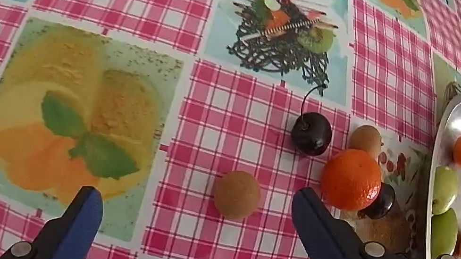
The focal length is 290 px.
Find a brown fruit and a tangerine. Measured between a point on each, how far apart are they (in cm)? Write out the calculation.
Brown fruit: pixel (237, 191), depth: about 14.9 cm
Tangerine: pixel (349, 180), depth: about 15.3 cm
Difference in the image plane: about 7.0 cm
Depth difference = 15.3 - 14.9 = 0.4 cm
Distance = sqrt(difference in the image plane^2 + depth difference^2) = sqrt(7.0^2 + 0.4^2) = 7.0 cm
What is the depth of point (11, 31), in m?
0.17
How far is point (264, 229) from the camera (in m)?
0.17
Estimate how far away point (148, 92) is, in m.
0.17
